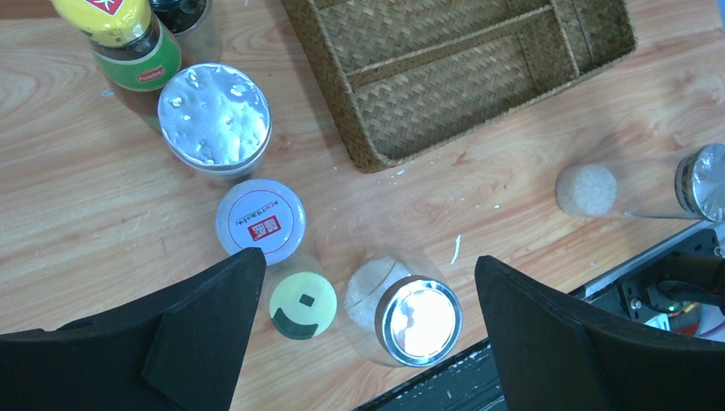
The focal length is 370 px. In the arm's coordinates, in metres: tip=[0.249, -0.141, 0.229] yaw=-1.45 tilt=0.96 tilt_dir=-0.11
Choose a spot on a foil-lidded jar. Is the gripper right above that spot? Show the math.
Foil-lidded jar: pixel (215, 117)
Spot straight below the gripper: (300, 237)
Offset right in the picture ≈ -0.065 m
Offset up in the picture ≈ 0.067 m
Picture right, in the arm's axes = (cos(yaw), sin(yaw)) = (cos(-1.45), sin(-1.45)) = (0.121, -0.993)
Picture up, in the arm's axes = (-sin(yaw), cos(yaw)) = (0.993, 0.121)
Move = offset right × picture right + offset up × picture up = -0.065 × (0.121, -0.993) + 0.067 × (0.993, 0.121) = (0.059, 0.073) m
New position = tip + move = (0.249, -0.141) + (0.059, 0.073) = (0.308, -0.068) m
Distance to move = √(0.059² + 0.073²) = 0.094 m
Lined up (within 0.02 m)? 0.094 ≥ 0.02, so no
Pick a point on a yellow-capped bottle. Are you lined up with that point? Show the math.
Yellow-capped bottle: pixel (134, 46)
Spot straight below the gripper: (300, 237)
Offset right in the picture ≈ -0.098 m
Offset up in the picture ≈ 0.090 m
Picture right, in the arm's axes = (cos(yaw), sin(yaw)) = (cos(-1.45), sin(-1.45)) = (0.121, -0.993)
Picture up, in the arm's axes = (-sin(yaw), cos(yaw)) = (0.993, 0.121)
Move = offset right × picture right + offset up × picture up = -0.098 × (0.121, -0.993) + 0.090 × (0.993, 0.121) = (0.078, 0.108) m
New position = tip + move = (0.249, -0.141) + (0.078, 0.108) = (0.327, -0.033) m
Distance to move = √(0.078² + 0.108²) = 0.133 m
Lined up (within 0.02 m)? 0.133 ≥ 0.02, so no
